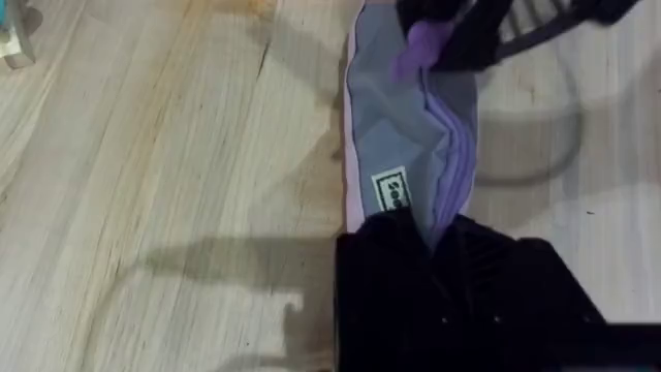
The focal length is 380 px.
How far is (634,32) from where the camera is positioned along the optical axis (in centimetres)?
32.2

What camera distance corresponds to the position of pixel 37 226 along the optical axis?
241 mm

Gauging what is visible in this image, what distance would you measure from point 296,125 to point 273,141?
21mm

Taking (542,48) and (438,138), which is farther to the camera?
(542,48)

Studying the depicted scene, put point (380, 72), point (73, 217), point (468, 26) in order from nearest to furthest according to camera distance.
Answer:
point (468, 26) < point (380, 72) < point (73, 217)

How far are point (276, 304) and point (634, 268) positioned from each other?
10.09 inches

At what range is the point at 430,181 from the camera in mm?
179

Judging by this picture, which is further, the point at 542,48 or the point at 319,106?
the point at 542,48

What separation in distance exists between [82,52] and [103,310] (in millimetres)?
183

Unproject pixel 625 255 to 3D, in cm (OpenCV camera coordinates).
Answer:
(21.6, 4.8, 27.2)

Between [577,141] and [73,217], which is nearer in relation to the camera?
[73,217]

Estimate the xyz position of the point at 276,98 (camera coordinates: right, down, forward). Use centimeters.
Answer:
(-3.8, -6.7, 27.7)

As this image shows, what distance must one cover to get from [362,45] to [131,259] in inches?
7.69

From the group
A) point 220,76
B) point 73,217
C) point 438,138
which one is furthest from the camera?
point 220,76

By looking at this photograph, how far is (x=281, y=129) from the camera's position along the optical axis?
0.27 meters

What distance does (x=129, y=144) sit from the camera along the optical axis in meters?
0.26

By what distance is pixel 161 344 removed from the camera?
231 millimetres

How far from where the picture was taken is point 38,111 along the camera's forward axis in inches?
10.22

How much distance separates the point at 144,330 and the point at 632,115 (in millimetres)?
393

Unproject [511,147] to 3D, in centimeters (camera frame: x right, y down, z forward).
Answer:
(13.9, -3.2, 28.5)

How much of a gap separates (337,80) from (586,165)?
201 millimetres

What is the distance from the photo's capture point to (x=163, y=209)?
0.823 ft

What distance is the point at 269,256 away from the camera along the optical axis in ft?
0.82
